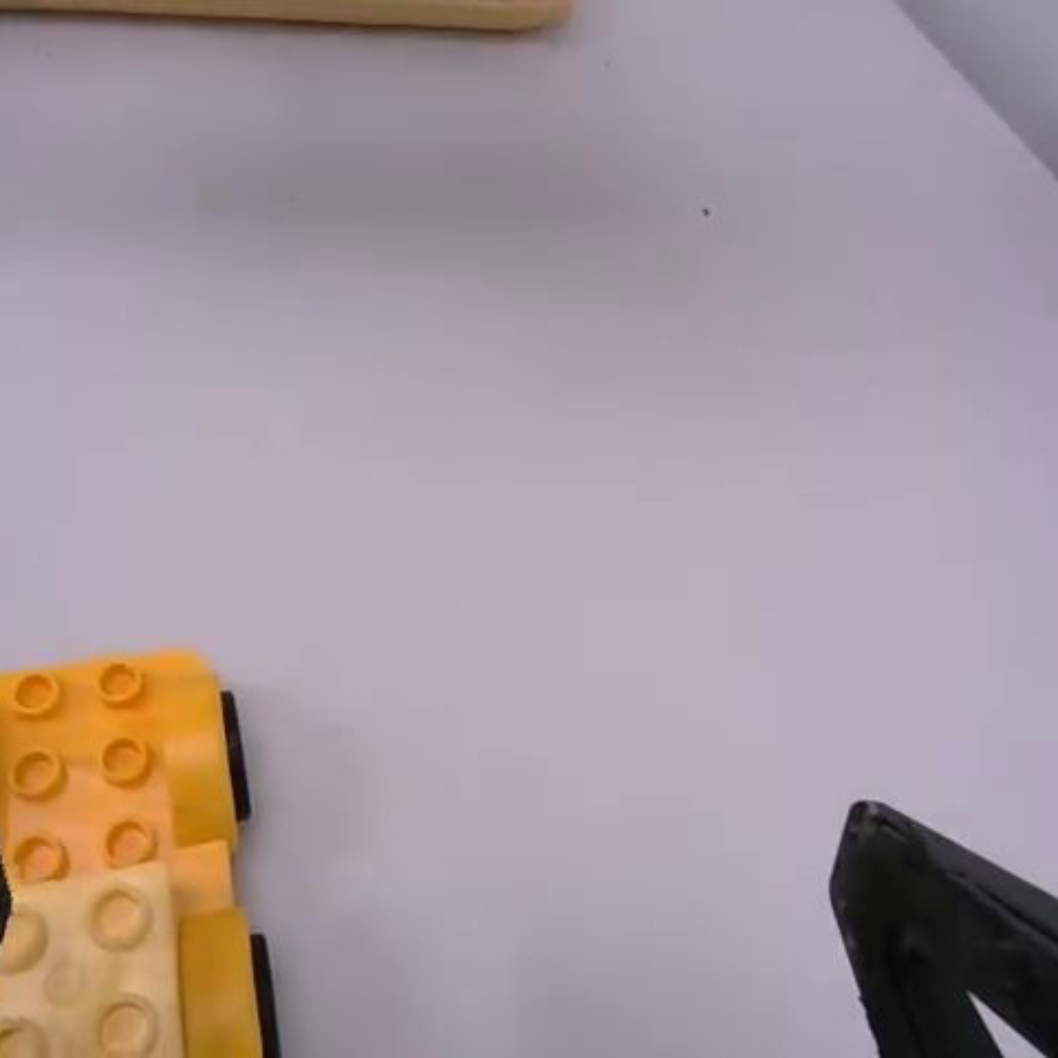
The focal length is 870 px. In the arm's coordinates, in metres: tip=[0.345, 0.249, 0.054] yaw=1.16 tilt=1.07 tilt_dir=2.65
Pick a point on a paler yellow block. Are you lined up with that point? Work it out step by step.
Paler yellow block: at (95, 970)
Where the gripper would land, going straight down: (351, 981)
Gap right in the image ≈ -0.042 m
Gap up in the image ≈ -0.004 m
Image right, in the arm's axes = (cos(yaw), sin(yaw)) = (cos(1.16), sin(1.16)) = (0.399, 0.917)
Image up, in the arm's axes = (-sin(yaw), cos(yaw)) = (-0.917, 0.399)
Move = gap right · image right + gap up · image up = -0.042 · (0.399, 0.917) + (-0.004) · (-0.917, 0.399) = (-0.013, -0.040) m
New position = tip + move = (0.345, 0.249) + (-0.013, -0.040) = (0.332, 0.209) m
Length of the move = √((-0.013)² + (-0.040)²) = 0.042 m
Lined up (within 0.02 m)? 0.042 ≥ 0.02, so no
